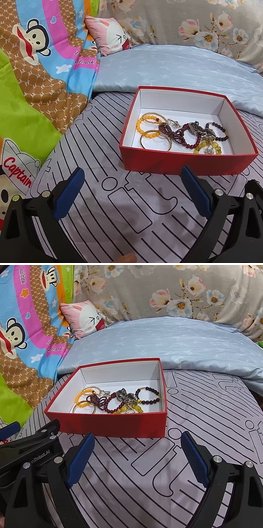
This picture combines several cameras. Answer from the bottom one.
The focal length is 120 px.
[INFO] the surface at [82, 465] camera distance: 0.08 m
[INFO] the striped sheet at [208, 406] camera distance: 0.23 m
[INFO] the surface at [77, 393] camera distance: 0.33 m
